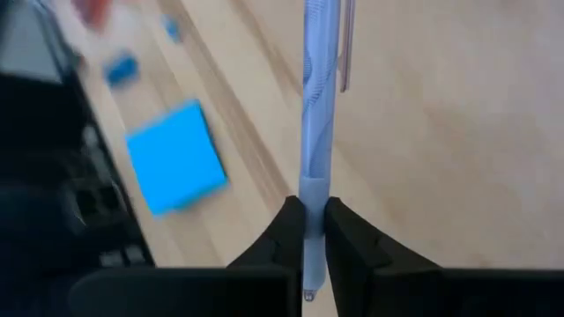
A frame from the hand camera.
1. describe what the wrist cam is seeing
Black gripper fingers hold a pale bluish-purple pen upright in the frame over a light wood surface, with a bright blue square item and other blurry objects off to the left.
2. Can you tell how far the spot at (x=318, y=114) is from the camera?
9.3 cm.
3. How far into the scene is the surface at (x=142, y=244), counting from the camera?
30.8 cm.
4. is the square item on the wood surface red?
no, it's bright blue
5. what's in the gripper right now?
a pale bluish-purple pen
